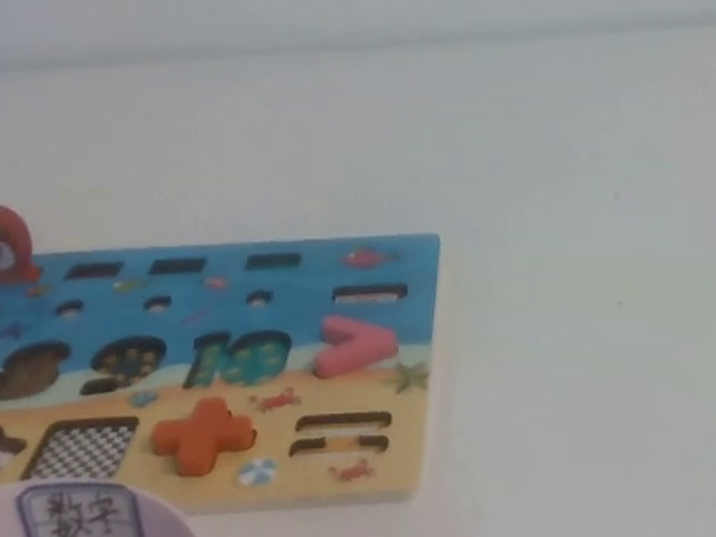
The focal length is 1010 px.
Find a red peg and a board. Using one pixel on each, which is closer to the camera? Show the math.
Red peg: pixel (7, 235), depth ≈ 46.4 cm
Board: pixel (249, 374), depth ≈ 40.0 cm
Comparison: 40.0 < 46.4
Closer: board
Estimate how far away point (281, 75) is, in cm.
71.7
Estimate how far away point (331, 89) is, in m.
0.69
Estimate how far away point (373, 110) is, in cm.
64.8
